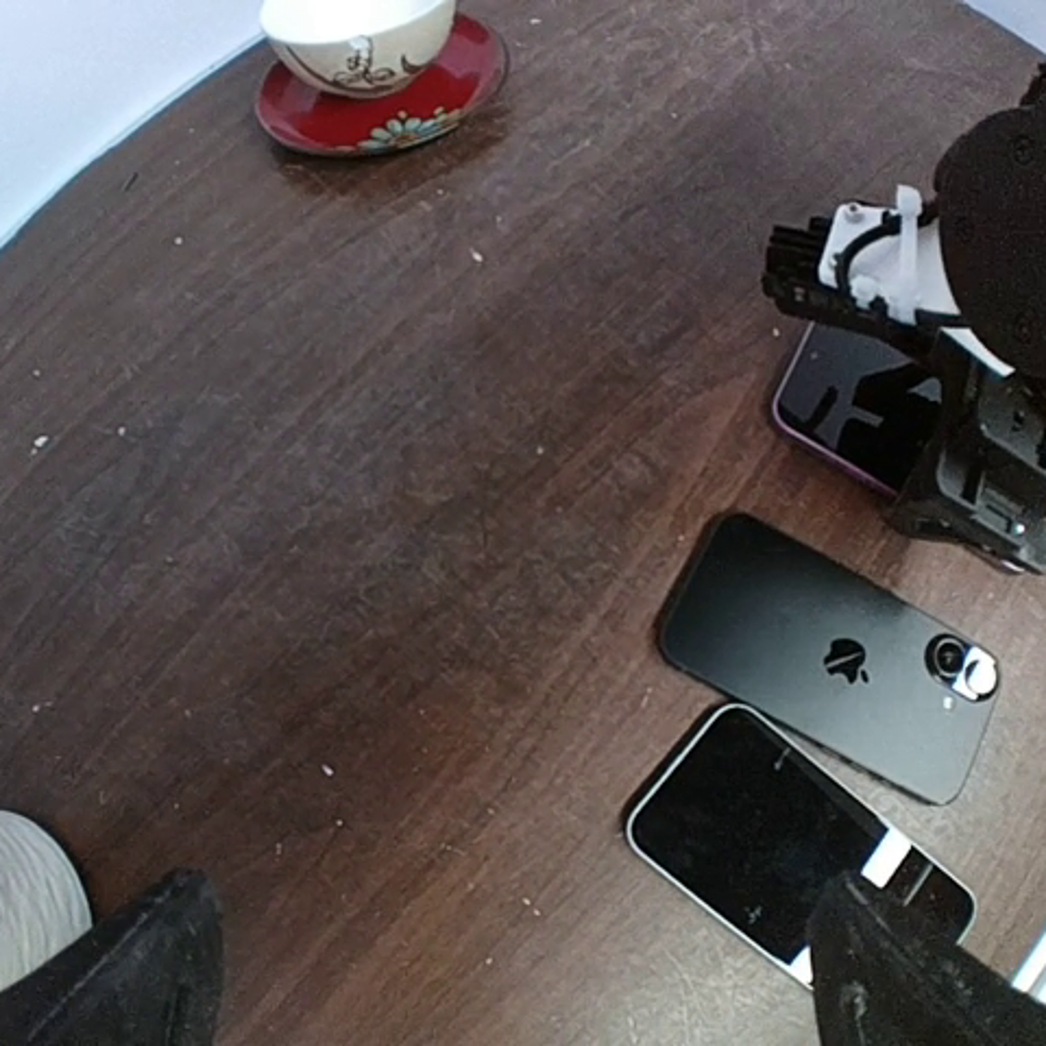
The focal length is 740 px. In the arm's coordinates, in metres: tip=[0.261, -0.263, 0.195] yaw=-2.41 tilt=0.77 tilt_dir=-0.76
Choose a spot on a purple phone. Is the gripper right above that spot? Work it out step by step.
Purple phone: at (840, 393)
Going straight down, the gripper lands at: (552, 846)
Offset right in the image ~ 0.136 m
Offset up in the image ~ 0.191 m
Image right, in the arm's axes = (cos(yaw), sin(yaw)) = (cos(-2.41), sin(-2.41)) = (-0.744, -0.668)
Image up, in the arm's axes = (-sin(yaw), cos(yaw)) = (0.668, -0.744)
Move = offset right * image right + offset up * image up = 0.136 * (-0.744, -0.668) + 0.191 * (0.668, -0.744) = (0.026, -0.233) m
Goal = tip + move = (0.261, -0.263) + (0.026, -0.233) = (0.287, -0.496) m
Length of the move = sqrt(0.026**2 + (-0.233)**2) = 0.234 m
Lined up (within 0.02 m)? 0.234 >= 0.02, so no
